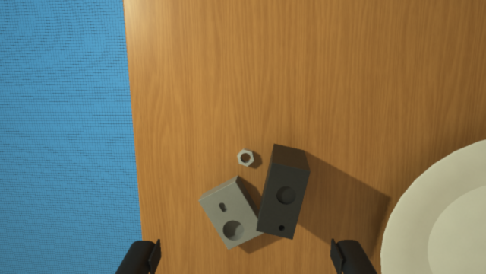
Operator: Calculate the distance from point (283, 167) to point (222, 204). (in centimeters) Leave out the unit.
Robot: 10.5
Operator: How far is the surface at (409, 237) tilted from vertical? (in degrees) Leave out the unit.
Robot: 70
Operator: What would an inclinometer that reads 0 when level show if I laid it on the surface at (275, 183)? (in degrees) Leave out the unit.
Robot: 0
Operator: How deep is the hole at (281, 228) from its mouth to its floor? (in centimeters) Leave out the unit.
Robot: 0.5
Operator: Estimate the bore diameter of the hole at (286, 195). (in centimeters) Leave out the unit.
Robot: 1.6
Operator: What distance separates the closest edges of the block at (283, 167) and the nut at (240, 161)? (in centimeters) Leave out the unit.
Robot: 1.6
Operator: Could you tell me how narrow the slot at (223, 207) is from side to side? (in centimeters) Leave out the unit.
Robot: 0.6
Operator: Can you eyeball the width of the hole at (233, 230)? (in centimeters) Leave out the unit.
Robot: 2.3
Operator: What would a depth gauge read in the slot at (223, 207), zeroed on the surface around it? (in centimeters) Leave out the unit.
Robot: 0.5
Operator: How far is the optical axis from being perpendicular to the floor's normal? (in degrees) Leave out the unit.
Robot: 77
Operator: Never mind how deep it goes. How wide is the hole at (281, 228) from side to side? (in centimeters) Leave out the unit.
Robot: 0.5
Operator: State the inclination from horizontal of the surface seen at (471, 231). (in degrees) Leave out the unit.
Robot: 0
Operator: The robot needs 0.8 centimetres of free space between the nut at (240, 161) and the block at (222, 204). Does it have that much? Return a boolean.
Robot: true
